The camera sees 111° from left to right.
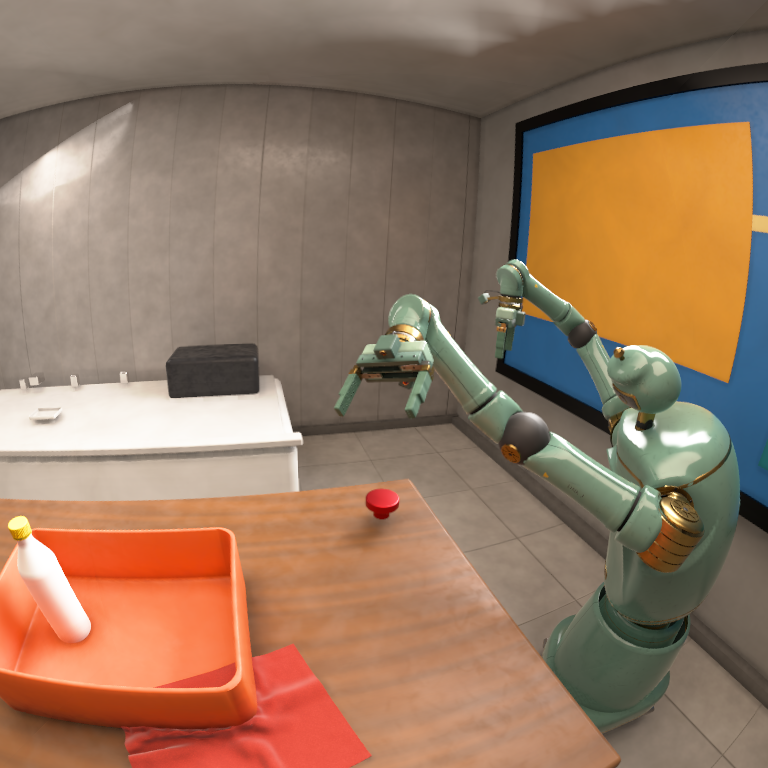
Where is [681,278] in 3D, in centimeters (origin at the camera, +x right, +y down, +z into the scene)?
(119.2, -42.3, 123.4)

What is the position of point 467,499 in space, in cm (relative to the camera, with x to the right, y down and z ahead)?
(49.0, 67.8, 221.9)

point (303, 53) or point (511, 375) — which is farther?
point (511, 375)

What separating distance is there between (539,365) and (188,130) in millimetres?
2669

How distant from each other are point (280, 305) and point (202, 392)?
2.716 feet

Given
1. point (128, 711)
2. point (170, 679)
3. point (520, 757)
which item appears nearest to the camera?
point (128, 711)

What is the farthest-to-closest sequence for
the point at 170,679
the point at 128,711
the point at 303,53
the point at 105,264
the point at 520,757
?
the point at 105,264 → the point at 303,53 → the point at 170,679 → the point at 520,757 → the point at 128,711

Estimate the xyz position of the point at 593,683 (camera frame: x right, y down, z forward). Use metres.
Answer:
(0.551, 0.787, 0.725)

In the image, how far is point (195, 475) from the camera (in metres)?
1.594

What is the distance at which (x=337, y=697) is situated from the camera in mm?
412

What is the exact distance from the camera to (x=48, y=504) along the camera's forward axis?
0.676 m

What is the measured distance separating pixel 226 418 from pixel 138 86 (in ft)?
7.425

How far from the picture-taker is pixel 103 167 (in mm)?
1861

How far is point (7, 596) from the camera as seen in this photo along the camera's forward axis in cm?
33.8

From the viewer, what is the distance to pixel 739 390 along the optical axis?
1026 mm

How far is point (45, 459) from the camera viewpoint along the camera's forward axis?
132.9 centimetres

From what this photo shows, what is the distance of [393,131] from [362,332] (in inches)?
58.65

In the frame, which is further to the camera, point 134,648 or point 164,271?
point 164,271

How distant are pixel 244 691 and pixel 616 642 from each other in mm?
862

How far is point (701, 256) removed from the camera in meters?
1.125

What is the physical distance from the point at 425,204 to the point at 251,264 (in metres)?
1.300

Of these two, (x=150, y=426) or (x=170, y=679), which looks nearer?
(x=170, y=679)

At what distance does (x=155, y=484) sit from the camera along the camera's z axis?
5.063 feet
